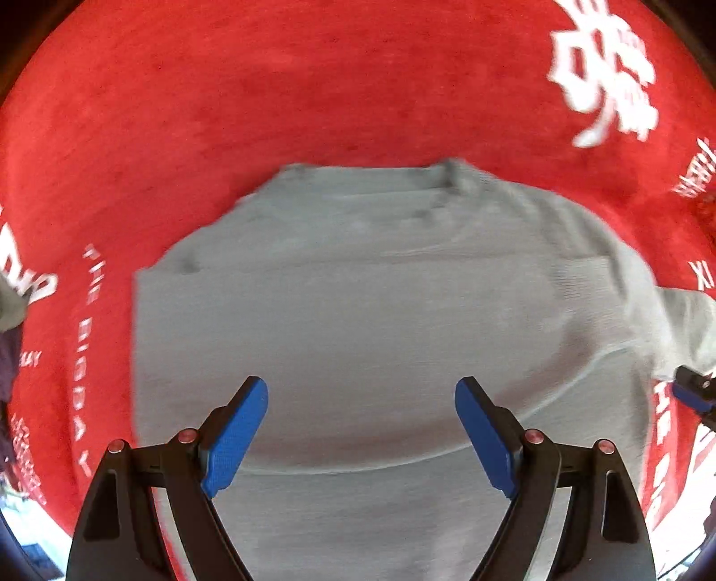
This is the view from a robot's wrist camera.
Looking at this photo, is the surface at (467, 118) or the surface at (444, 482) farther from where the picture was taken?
The surface at (467, 118).

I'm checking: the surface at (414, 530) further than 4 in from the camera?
Yes.

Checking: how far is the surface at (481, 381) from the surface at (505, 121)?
9.3 in.

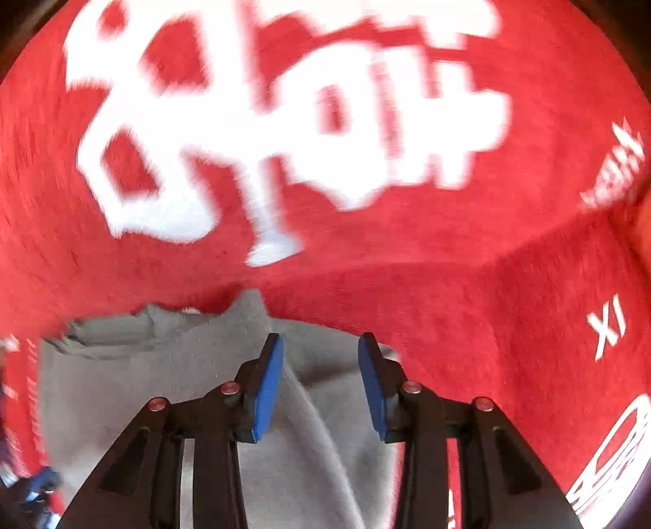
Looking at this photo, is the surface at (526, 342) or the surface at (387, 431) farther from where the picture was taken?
The surface at (526, 342).

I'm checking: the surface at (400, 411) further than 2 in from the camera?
Yes.

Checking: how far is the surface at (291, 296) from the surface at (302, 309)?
0.5 in.

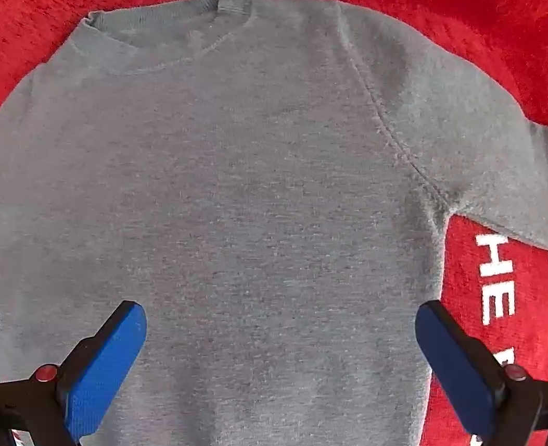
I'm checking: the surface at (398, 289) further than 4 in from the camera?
Yes.

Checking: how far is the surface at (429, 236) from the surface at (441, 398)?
4.3 in.

